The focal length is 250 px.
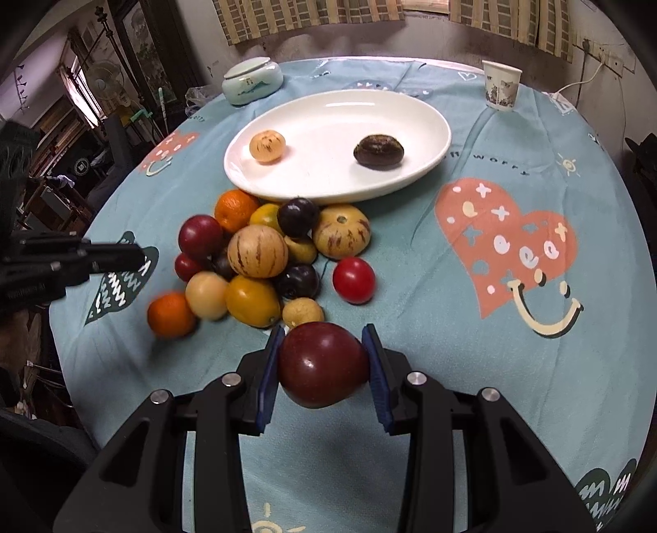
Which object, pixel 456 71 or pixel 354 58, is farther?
pixel 354 58

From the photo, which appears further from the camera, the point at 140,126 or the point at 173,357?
the point at 140,126

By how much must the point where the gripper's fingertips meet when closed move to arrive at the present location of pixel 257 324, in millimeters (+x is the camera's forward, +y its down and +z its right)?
(41, 3, -49)

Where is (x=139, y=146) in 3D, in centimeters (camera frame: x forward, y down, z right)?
(210.0, -143.3, -218.0)

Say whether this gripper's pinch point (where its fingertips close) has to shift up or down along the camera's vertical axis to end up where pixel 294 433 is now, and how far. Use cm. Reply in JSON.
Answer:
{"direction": "down", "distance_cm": 7.3}

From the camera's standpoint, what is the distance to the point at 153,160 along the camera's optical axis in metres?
0.393

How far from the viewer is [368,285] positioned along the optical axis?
16.6cm

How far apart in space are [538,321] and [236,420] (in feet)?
0.666

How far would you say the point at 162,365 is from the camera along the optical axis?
179mm

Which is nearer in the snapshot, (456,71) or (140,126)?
(456,71)

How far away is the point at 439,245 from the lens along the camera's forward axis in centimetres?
18.7

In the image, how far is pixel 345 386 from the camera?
0.088m

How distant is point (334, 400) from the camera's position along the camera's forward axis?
9.0cm

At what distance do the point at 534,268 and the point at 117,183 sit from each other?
231.2cm

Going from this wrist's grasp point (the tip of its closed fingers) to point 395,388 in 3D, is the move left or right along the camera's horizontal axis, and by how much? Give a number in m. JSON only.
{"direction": "right", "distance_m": 0.022}

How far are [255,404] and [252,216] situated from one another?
0.169 metres

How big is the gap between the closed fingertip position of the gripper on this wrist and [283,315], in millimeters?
49

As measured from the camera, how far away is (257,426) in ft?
0.208

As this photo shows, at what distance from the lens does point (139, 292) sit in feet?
0.745

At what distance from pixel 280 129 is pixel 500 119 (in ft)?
1.087

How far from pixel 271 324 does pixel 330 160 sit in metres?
0.182

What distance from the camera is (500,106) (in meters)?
0.274

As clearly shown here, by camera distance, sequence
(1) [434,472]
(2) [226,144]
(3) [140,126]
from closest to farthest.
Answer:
(1) [434,472], (2) [226,144], (3) [140,126]

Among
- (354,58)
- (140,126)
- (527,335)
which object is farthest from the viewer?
(140,126)

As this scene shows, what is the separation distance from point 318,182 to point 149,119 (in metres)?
1.831

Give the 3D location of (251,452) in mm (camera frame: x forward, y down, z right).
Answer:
(135, 128, -51)

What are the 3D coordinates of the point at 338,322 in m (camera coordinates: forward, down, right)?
(0.176, 0.039, 0.009)
